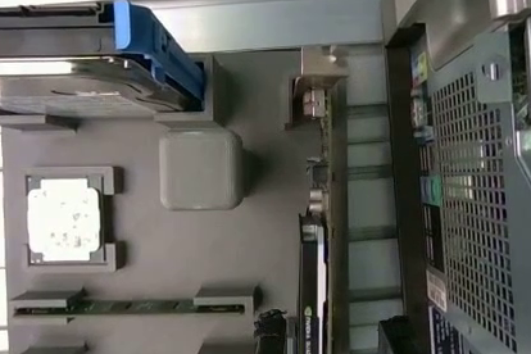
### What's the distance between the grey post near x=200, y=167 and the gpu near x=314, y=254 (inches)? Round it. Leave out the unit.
3

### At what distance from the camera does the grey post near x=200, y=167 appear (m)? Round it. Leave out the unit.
0.18

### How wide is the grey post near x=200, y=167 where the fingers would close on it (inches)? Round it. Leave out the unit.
1

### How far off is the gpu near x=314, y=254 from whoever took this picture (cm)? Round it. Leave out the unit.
25

